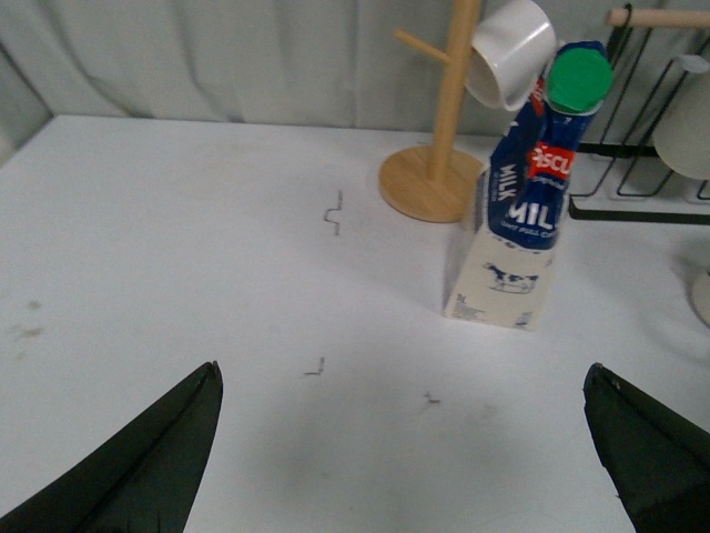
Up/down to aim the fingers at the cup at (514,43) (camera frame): Up.
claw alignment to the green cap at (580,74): Right 10.3 cm, then up 4.6 cm.
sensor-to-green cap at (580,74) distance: 21.8 cm.
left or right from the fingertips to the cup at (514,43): Right.
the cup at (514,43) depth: 36.6 cm.
